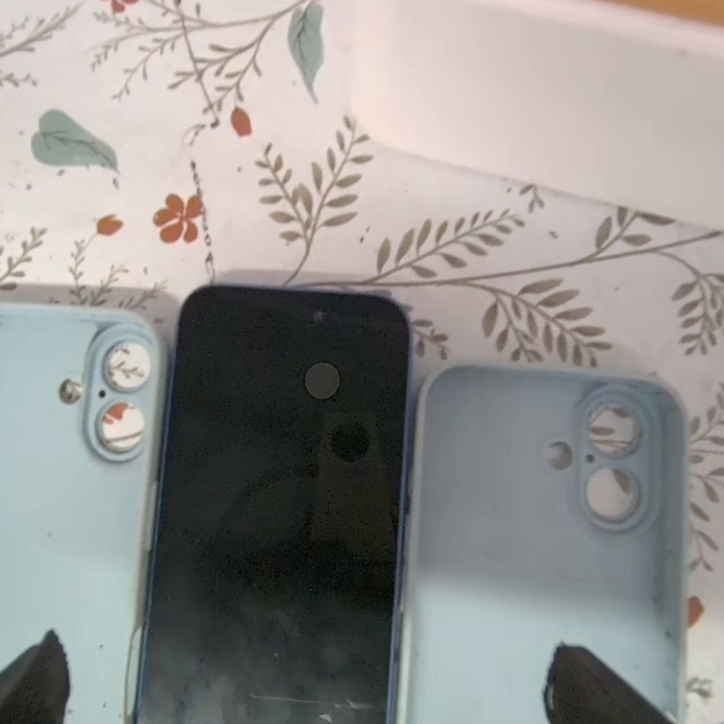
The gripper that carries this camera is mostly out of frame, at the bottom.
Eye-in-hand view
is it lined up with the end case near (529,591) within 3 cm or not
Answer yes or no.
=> no
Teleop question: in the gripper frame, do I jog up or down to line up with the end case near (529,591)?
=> down
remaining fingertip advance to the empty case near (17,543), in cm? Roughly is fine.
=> 6 cm
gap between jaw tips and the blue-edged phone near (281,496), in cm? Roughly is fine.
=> 6 cm
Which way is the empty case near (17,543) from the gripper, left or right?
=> left
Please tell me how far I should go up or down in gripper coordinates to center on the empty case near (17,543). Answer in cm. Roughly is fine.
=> 2 cm down
